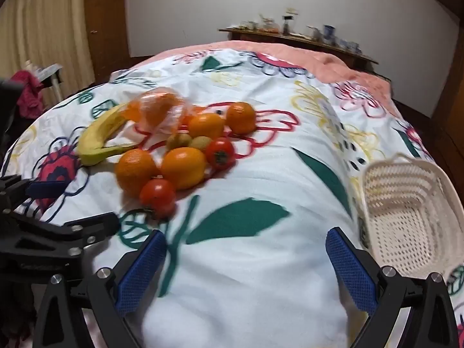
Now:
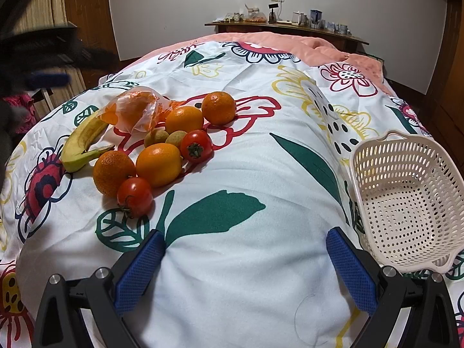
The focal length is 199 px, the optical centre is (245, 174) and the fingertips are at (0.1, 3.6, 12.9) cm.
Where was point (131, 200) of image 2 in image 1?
[155, 202]
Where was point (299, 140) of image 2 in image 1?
[317, 156]
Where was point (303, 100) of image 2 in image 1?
[320, 118]
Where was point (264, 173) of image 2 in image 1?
[288, 184]
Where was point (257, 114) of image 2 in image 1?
[278, 127]
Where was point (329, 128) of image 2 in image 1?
[340, 146]
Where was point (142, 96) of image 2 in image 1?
[168, 97]
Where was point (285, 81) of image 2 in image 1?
[303, 98]
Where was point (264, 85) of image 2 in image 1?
[283, 100]
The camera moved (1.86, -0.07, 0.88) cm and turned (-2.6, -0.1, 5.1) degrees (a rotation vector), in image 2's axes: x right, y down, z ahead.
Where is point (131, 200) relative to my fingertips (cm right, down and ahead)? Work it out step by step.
Same point in image 1: (155, 202)
Lens distortion: too large to triangulate
Depth by eye: about 12.3 cm
Right of the camera: about -8.0 cm
Down from the camera: about 1.9 cm
From the fingertips = (right, down, depth) - fingertips = (-8.0, 1.9, 12.3) - (0.1, 3.6, 12.9) = (-8.1, -1.7, -0.6) cm
Would the fingertips close on that exact spot? no
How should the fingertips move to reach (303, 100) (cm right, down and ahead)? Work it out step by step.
Same point in image 1: (320, 118)
Lens distortion: too large to triangulate
Depth by eye: about 23.2 cm
Right of the camera: about 7.4 cm
Down from the camera: about -9.4 cm
From the fingertips = (right, down, depth) - fingertips = (7.4, -9.4, 23.2) - (0.1, 3.6, 12.9) = (7.3, -13.0, 10.3) cm
Would the fingertips close on that exact spot? no
